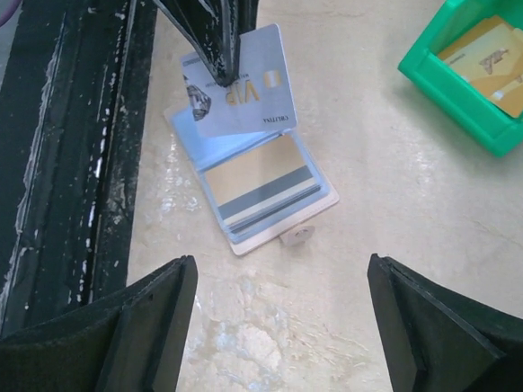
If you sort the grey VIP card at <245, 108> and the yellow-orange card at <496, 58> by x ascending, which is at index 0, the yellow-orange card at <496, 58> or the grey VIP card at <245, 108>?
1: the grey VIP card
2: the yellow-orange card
1

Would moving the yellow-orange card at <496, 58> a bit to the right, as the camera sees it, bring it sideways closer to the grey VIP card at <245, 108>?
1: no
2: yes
1

